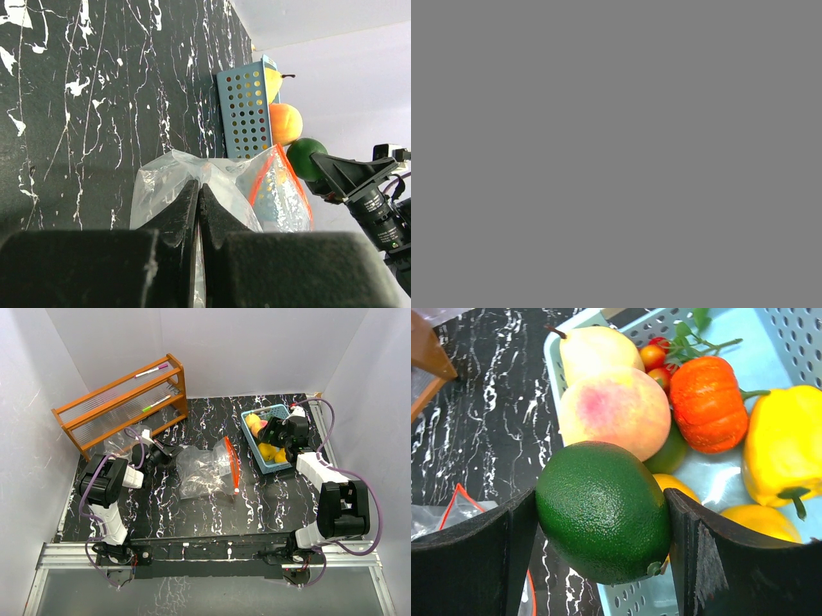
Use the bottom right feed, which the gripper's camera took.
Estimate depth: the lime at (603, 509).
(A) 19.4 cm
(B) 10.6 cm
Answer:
(B) 10.6 cm
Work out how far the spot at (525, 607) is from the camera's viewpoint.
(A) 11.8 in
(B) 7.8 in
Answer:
(A) 11.8 in
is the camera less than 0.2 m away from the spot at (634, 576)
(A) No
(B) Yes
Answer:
(B) Yes
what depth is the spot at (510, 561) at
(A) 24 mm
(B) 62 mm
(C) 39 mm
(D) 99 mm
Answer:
(D) 99 mm
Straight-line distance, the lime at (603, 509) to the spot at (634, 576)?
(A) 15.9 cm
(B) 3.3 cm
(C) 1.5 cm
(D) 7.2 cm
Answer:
(B) 3.3 cm
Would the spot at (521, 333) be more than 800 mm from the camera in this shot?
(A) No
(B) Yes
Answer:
(A) No
